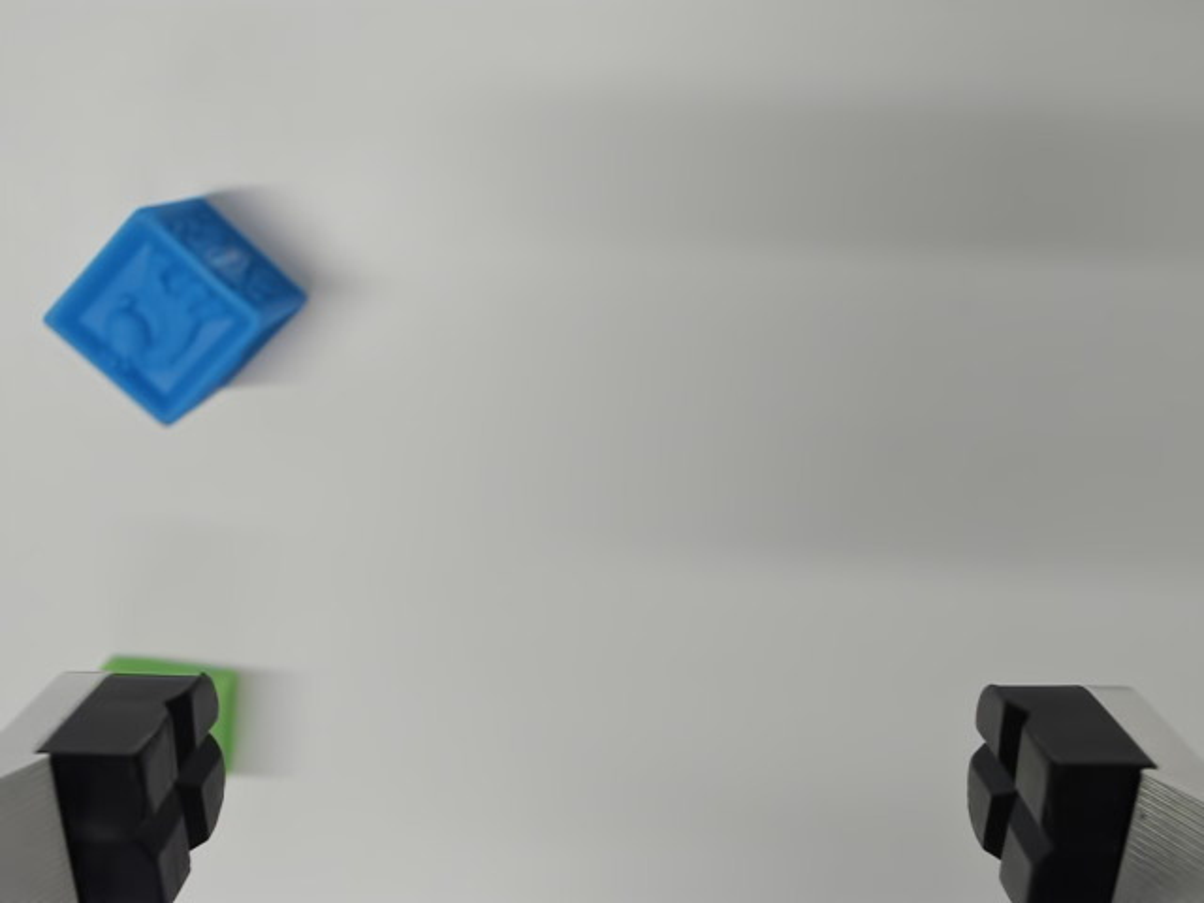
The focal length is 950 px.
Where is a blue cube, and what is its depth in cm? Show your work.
Position in the image: (181, 300)
Edge pixels: (110, 374), (239, 236)
Size in pixels = √((239 - 110)² + (374 - 236)²) = 189 px
True size ≈ 7.0 cm
Distance = focal length × true size / size in pixels = 950 × 7.0 / 189 = 35.2 cm
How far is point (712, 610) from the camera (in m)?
0.421
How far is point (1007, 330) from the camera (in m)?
0.386
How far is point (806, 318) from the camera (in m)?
0.383
